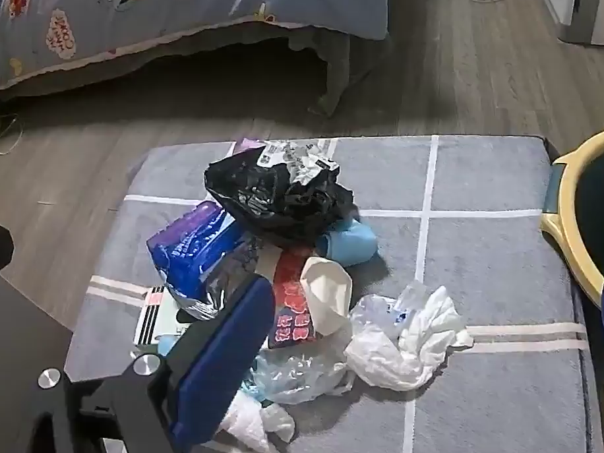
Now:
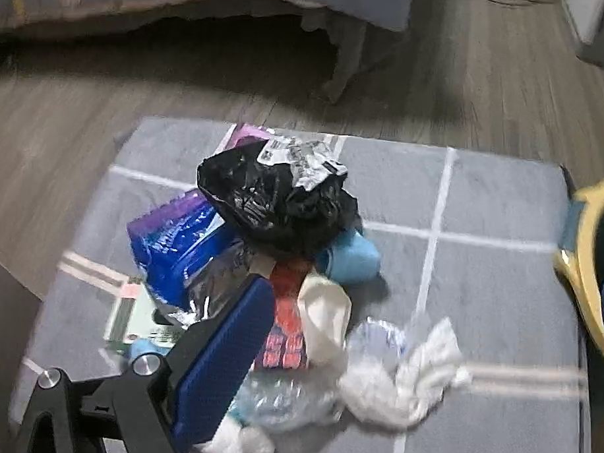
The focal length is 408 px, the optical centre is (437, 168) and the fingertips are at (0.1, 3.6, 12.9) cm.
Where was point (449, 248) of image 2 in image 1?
[441, 225]
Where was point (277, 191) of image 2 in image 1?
[276, 187]
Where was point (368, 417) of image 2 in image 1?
[377, 383]
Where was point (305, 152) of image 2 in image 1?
[300, 154]
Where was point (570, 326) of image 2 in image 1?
[562, 283]
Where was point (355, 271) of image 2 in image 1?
[353, 253]
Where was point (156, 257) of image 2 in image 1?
[174, 261]
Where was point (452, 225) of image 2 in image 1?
[442, 203]
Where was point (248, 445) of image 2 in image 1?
[269, 421]
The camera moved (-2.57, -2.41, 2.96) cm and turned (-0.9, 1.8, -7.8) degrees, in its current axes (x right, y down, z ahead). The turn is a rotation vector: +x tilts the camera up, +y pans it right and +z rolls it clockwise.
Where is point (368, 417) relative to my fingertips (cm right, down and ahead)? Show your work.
In image 1: (377, 383)
Lens distortion: too large to triangulate
Depth by eye ≈ 23.6 cm
Right of the camera ≈ -4.7 cm
Down from the camera ≈ 16.9 cm
Offset = (right, down, depth) − fingertips = (-4.7, 16.9, 23.6) − (0.1, 3.6, 12.9) = (-4.8, 13.3, 10.7) cm
Between the fingers? no
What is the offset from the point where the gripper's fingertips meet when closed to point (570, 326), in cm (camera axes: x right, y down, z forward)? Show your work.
In image 1: (562, 283)
Lens distortion: too large to triangulate
Depth by eye ≈ 30.6 cm
Right of the camera ≈ 11.0 cm
Down from the camera ≈ 13.0 cm
Offset = (right, down, depth) − fingertips = (11.0, 13.0, 30.6) − (0.1, 3.6, 12.9) = (10.9, 9.4, 17.7) cm
Between the fingers? no
